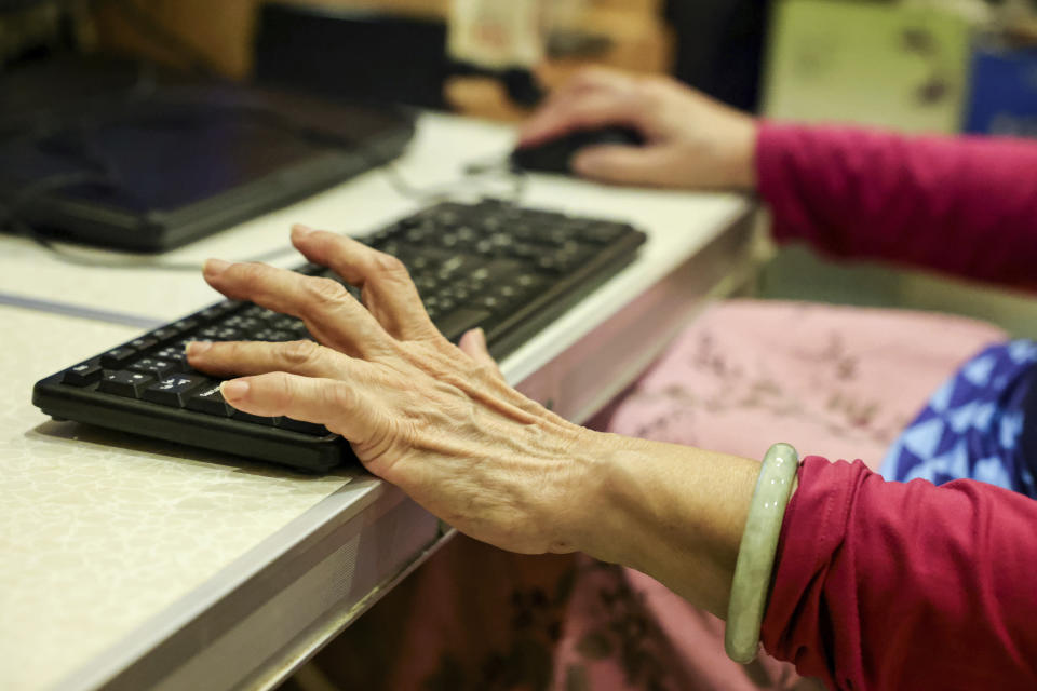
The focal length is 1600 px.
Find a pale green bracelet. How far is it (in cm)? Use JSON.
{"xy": [758, 552], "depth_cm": 60.1}
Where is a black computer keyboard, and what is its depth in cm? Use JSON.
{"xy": [452, 287], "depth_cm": 73.9}
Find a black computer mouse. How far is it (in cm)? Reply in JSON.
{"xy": [569, 147], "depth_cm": 103.0}
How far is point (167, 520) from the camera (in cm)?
56.6
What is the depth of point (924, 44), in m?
1.176
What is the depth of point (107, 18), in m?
1.320
